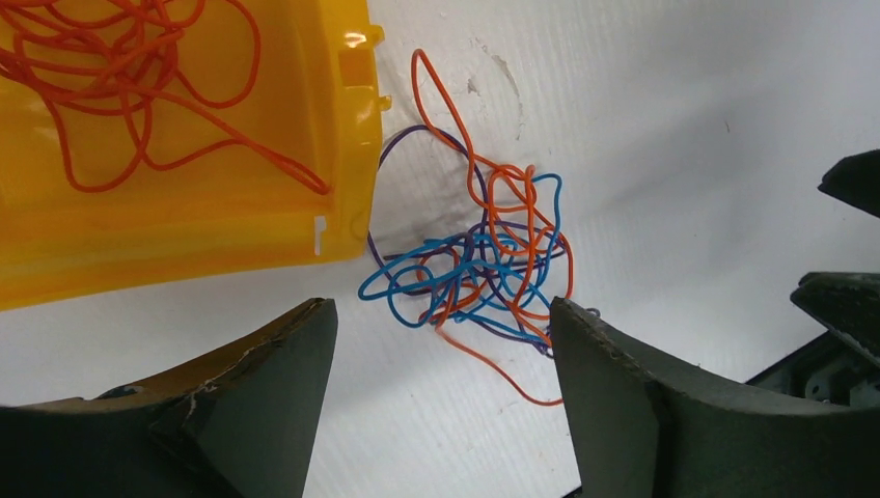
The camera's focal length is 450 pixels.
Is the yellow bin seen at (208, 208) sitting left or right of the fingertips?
Left

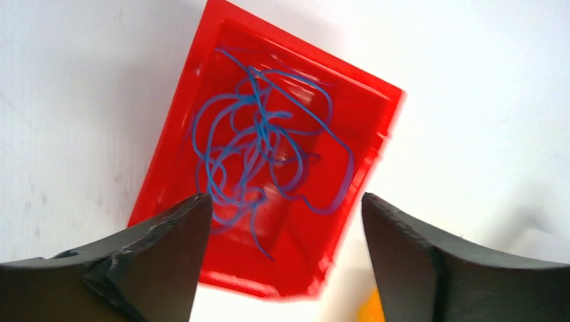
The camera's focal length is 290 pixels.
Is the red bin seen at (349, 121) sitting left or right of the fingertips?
Right

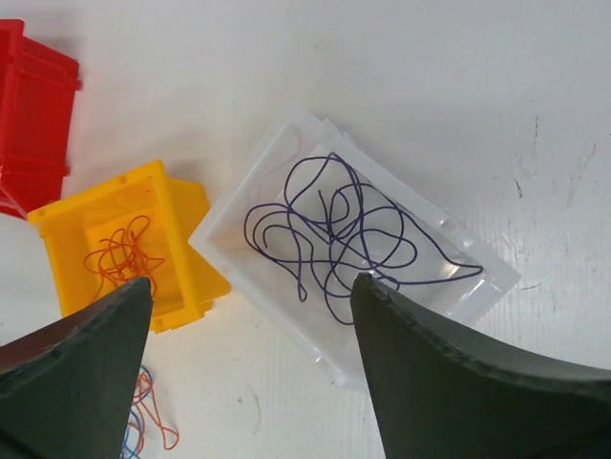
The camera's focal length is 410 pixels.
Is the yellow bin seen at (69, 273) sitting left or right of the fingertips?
Left

